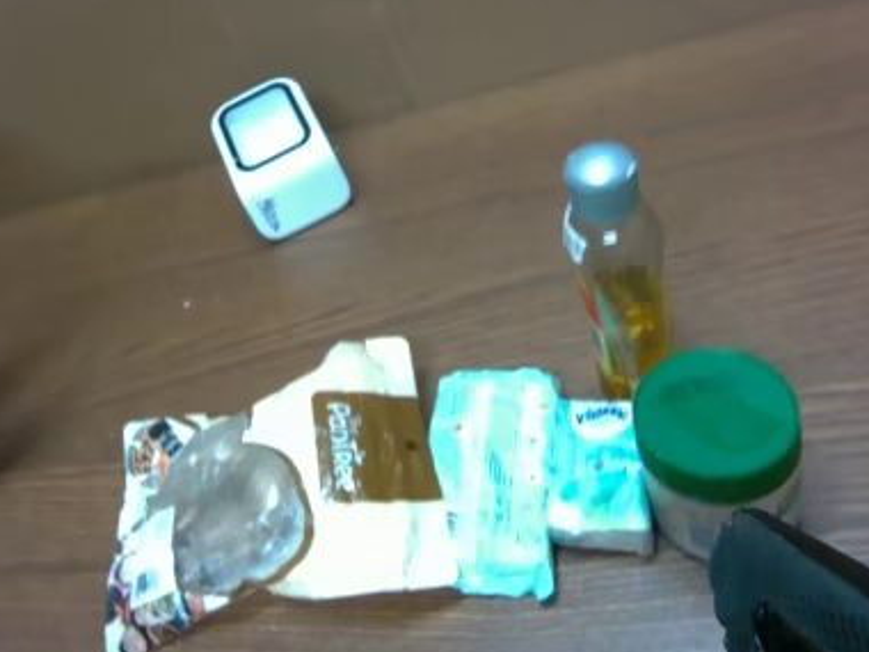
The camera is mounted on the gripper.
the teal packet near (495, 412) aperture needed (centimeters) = 5.7
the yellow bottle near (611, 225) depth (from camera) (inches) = 13.0
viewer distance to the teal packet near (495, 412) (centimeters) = 41.4
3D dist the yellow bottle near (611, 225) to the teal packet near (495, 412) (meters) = 0.135
